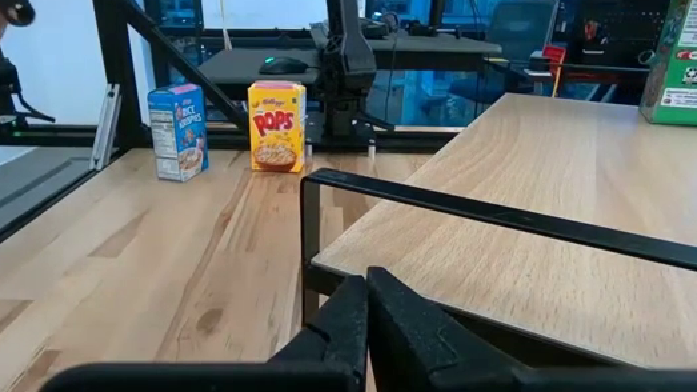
What depth does the camera see pixel (32,40) at? Reply in plain English. Answer: Pixel (32,40) sits 89.0 in from the camera.
How far does pixel (47,306) lie from the point of view of this shot? Reply in plain English. Answer: The camera sees pixel (47,306) at a depth of 13.5 in.
When you look at this photo, can you tell me which of the two, pixel (657,71) or pixel (159,92), is positioned farther away from the camera that took it? Reply in plain English. Answer: Given pixel (657,71) and pixel (159,92), the farther one from the lens is pixel (159,92).
Let me know the depth of pixel (109,150). Reply in plain English. Answer: Pixel (109,150) sits 26.2 in from the camera.
Need to know if pixel (297,139) is further from the camera than pixel (167,220). (Y/N) Answer: Y.
Pixel (159,92) is how far from pixel (167,220)? Reply in plain English. Answer: The estimated distance from pixel (159,92) to pixel (167,220) is 7.0 in.
